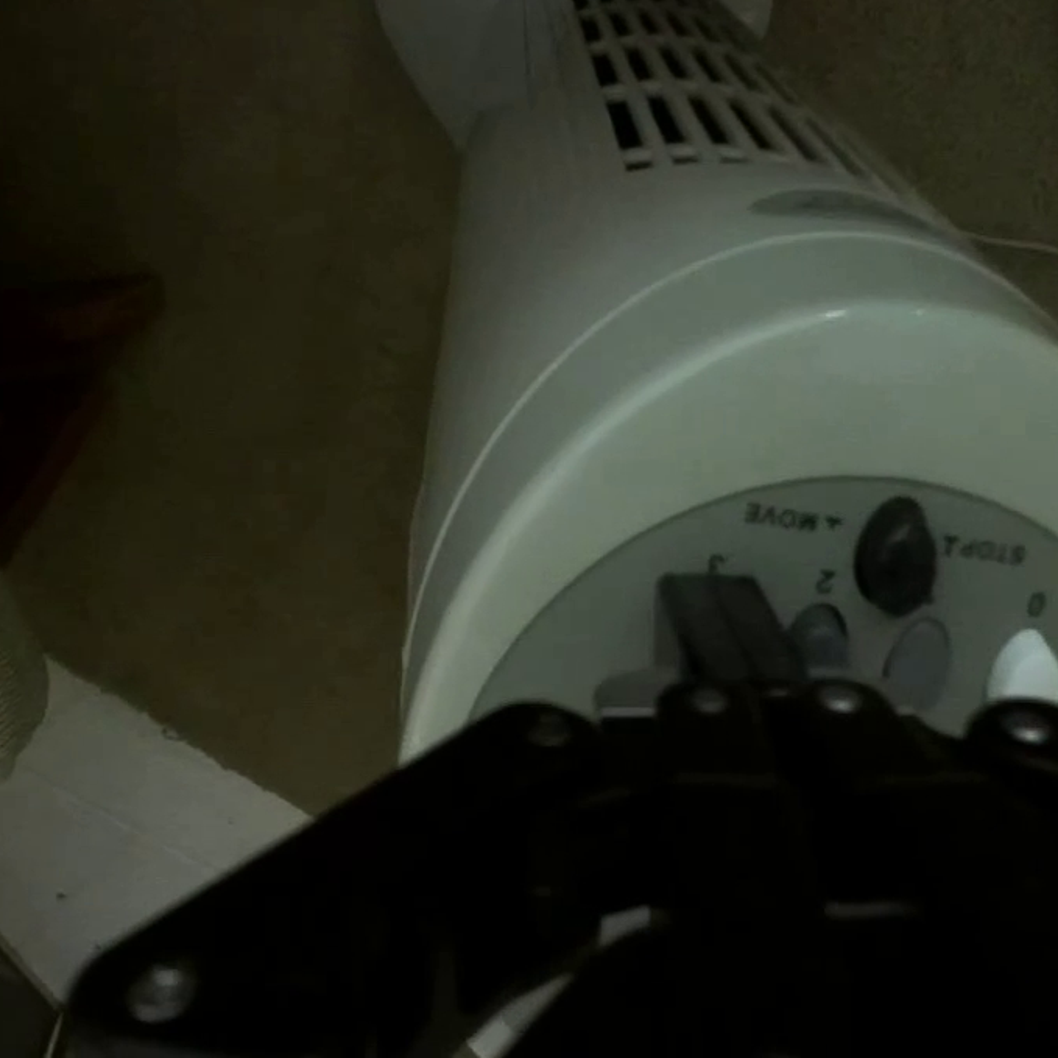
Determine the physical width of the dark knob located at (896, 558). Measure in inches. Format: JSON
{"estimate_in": 0.5}
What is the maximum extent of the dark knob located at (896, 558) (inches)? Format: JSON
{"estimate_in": 0.7}
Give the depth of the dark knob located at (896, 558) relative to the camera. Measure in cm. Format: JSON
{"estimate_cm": 17.4}
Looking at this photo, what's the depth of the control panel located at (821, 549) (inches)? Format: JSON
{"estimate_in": 6.9}
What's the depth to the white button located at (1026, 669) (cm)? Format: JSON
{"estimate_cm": 18.4}
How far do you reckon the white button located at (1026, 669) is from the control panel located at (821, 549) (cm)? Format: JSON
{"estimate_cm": 4.1}
